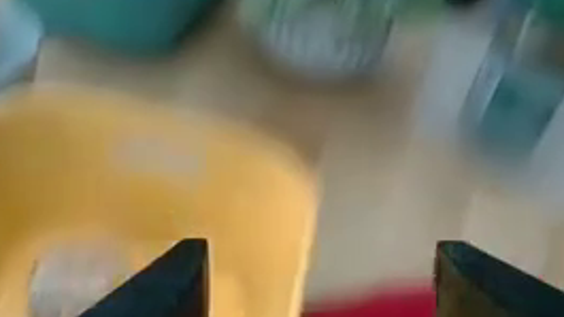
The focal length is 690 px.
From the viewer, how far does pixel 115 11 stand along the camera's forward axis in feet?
1.403

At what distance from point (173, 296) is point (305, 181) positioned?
0.201 metres

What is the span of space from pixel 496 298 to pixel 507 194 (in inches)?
14.35

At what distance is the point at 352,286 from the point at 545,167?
0.151 m

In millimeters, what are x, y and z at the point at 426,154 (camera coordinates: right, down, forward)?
(91, -3, 445)

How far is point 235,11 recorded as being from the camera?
1.733ft

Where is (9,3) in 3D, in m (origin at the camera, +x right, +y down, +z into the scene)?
(-0.194, -0.110, 0.476)

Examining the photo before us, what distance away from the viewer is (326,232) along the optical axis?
1.242ft

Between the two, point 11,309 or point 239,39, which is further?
point 239,39

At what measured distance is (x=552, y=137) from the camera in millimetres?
405

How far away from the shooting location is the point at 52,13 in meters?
0.445

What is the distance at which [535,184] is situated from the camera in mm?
431

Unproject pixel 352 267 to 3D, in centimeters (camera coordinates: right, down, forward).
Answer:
(3.6, 5.7, 36.3)

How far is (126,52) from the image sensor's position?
45.2 centimetres

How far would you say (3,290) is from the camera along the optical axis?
0.299m

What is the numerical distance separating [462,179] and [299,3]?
148 millimetres

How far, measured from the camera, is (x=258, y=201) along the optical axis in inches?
11.85

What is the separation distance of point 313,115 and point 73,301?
24.3 centimetres

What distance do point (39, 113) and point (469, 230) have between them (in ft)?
0.806
